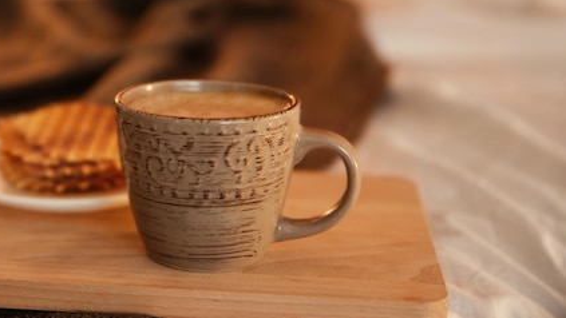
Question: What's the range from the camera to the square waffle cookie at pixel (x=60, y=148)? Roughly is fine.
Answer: 92 centimeters

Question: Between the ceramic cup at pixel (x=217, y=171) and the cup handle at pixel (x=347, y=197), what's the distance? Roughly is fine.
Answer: 8 centimeters

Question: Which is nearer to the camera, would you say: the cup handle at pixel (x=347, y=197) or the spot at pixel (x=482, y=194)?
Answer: the cup handle at pixel (x=347, y=197)

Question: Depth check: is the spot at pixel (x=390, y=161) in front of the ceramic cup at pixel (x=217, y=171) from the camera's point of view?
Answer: no

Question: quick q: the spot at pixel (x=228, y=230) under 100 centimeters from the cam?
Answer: yes

